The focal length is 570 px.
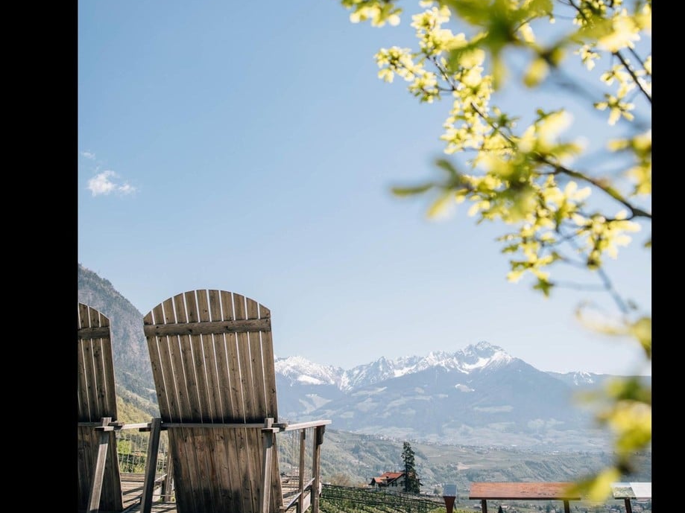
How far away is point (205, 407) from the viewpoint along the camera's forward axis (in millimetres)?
3525

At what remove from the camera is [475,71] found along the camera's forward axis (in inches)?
42.0

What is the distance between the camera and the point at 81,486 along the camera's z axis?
3.61 meters

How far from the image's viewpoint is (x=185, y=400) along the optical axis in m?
3.58

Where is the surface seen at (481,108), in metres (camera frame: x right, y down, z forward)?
(0.27, -0.29, 1.12)

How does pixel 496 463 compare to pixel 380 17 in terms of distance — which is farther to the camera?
pixel 496 463

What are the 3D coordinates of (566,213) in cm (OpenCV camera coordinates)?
(34, -7, 87)

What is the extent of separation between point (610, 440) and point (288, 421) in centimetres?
299

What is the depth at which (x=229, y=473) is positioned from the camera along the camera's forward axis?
3472 millimetres

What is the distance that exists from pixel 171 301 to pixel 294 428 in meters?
1.09

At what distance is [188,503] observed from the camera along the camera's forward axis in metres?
3.59

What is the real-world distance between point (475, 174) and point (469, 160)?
17 cm

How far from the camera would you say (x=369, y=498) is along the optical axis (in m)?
8.08

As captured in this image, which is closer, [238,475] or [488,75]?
[488,75]

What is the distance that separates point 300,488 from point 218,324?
3.75 feet

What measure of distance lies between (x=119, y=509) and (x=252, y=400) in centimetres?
115

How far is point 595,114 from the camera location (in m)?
0.73

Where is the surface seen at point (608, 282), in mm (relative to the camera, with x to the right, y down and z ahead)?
(322, 32, 683)

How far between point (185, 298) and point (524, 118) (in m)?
2.95

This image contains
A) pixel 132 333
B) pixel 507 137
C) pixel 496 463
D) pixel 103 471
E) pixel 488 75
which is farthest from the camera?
pixel 132 333

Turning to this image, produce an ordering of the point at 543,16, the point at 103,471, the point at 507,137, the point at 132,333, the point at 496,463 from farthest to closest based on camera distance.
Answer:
the point at 132,333 > the point at 496,463 > the point at 103,471 > the point at 507,137 > the point at 543,16

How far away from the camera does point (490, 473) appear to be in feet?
175

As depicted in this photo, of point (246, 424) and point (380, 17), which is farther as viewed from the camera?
point (246, 424)
